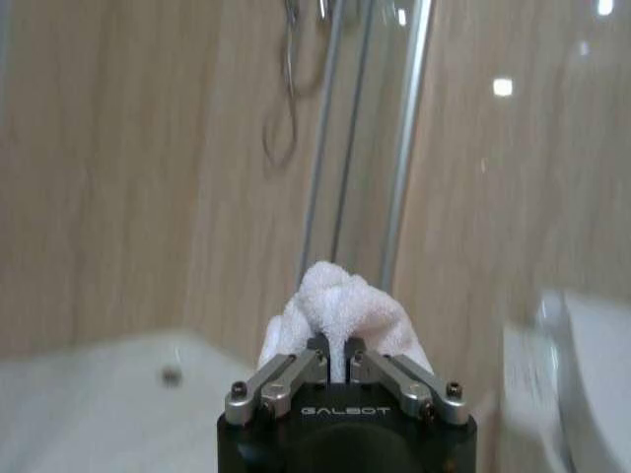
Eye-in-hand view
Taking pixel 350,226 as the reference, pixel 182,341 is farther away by 236 millimetres.
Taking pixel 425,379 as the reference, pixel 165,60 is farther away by 1056 millimetres.
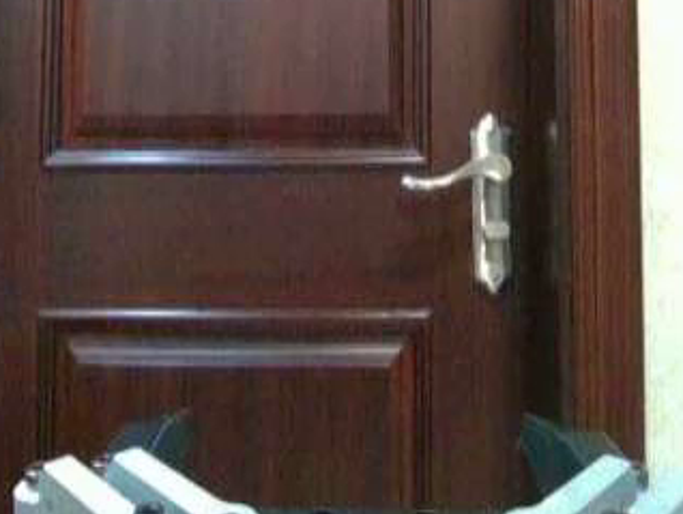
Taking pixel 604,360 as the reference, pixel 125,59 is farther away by 119 millimetres.
